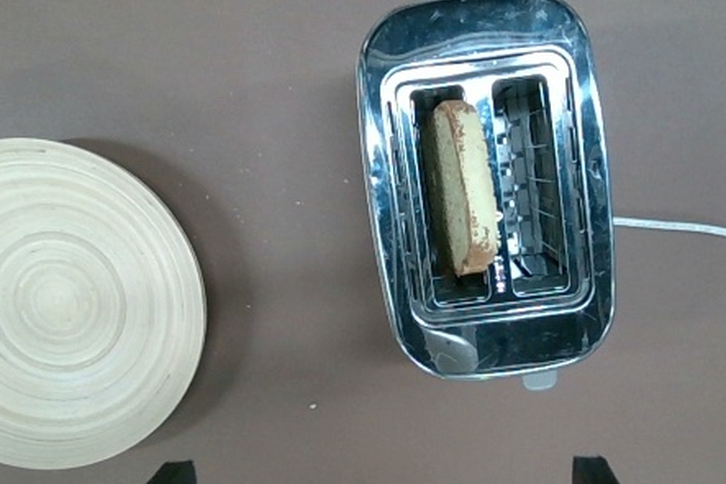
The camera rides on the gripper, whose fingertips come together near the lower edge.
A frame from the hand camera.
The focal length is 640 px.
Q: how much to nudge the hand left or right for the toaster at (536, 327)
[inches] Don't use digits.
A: Right: three inches
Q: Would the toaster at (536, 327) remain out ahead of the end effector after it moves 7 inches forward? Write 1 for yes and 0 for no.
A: 1
